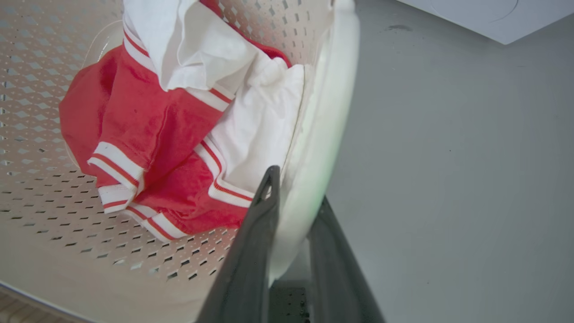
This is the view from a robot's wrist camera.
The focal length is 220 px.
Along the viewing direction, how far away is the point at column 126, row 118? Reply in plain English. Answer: In this image, the depth of the point at column 126, row 118 is roughly 17.6 cm.
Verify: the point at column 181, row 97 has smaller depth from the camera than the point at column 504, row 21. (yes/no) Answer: Yes
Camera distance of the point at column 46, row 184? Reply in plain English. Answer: From the viewpoint of this photo, the point at column 46, row 184 is 20.2 cm away.
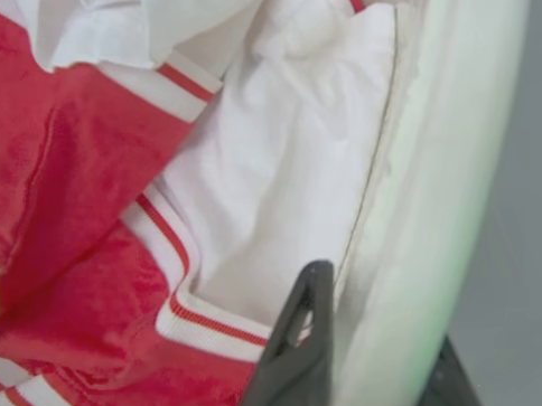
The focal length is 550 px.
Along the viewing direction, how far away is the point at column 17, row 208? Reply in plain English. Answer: In this image, the depth of the point at column 17, row 208 is roughly 18.3 cm.
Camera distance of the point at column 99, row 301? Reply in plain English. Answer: From the viewpoint of this photo, the point at column 99, row 301 is 20.4 cm away.
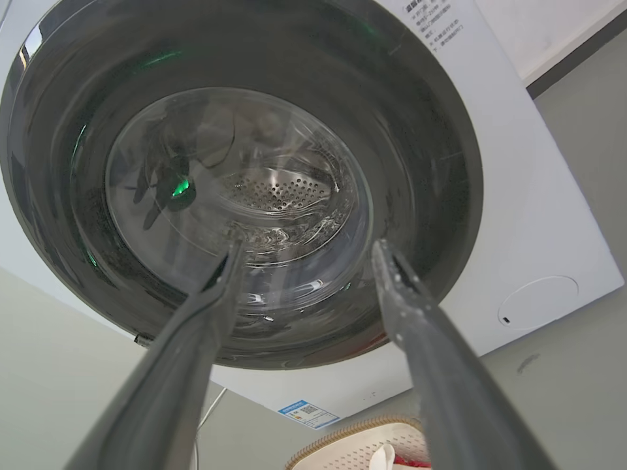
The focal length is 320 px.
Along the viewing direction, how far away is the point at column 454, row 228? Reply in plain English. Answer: In this image, the depth of the point at column 454, row 228 is roughly 33.1 cm.
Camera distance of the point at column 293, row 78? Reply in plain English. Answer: From the viewpoint of this photo, the point at column 293, row 78 is 26.5 cm away.
